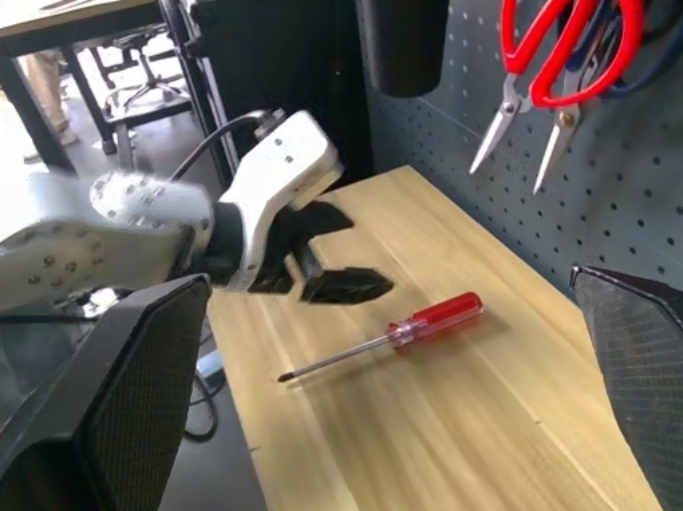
Identify whichever of the spot at x=413, y=157 and the spot at x=458, y=405 lies farther from the camera. Answer in a sentence.
Of the spot at x=413, y=157 and the spot at x=458, y=405, the camera is farther from the spot at x=413, y=157.
Where along the depth axis is the spot at x=133, y=8, counting from the camera? No need to be exact. Answer in a sentence.
Seen from the camera, the spot at x=133, y=8 lies at a depth of 1164 millimetres.
farther from camera: the spot at x=268, y=179 or the spot at x=605, y=296? Answer in a sentence.
Depth comparison of the spot at x=268, y=179 and the spot at x=605, y=296: the farther is the spot at x=268, y=179.
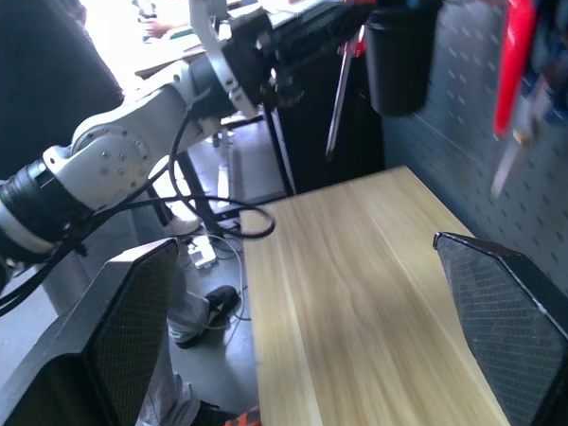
Identify whichever of the spot at x=381, y=211 and the spot at x=288, y=25 lies farther from the camera. Answer in a sentence.
Of the spot at x=381, y=211 and the spot at x=288, y=25, the camera is farther from the spot at x=381, y=211.
Where along the depth axis is the spot at x=478, y=115, counting from the camera? No need to be exact. Answer in a sentence.
Seen from the camera, the spot at x=478, y=115 lies at a depth of 448 millimetres.
farther from camera: the spot at x=143, y=343 or the spot at x=24, y=235? Answer in a sentence.
Depth comparison of the spot at x=143, y=343 and the spot at x=24, y=235: the farther is the spot at x=24, y=235.
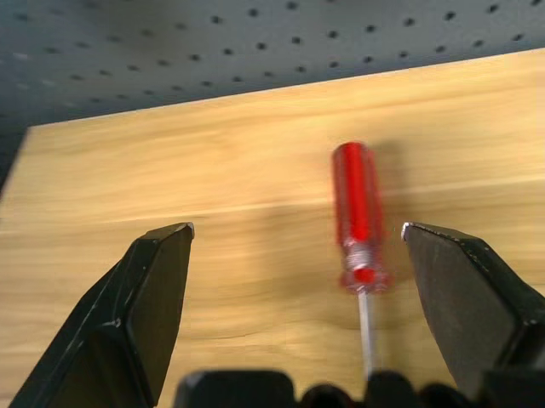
Identify whichever of the spot at x=316, y=61 and the spot at x=154, y=241 lies farther from the camera. Answer in a sentence.
Of the spot at x=316, y=61 and the spot at x=154, y=241, the camera is farther from the spot at x=316, y=61.
Where along the depth axis is the spot at x=476, y=43, counting from the camera? No need to be exact. Answer in a sentence.
Seen from the camera, the spot at x=476, y=43 lies at a depth of 258 millimetres.
farther from camera: the spot at x=136, y=272 or the spot at x=365, y=31? Answer in a sentence.
Depth comparison of the spot at x=136, y=272 and the spot at x=365, y=31: the farther is the spot at x=365, y=31.
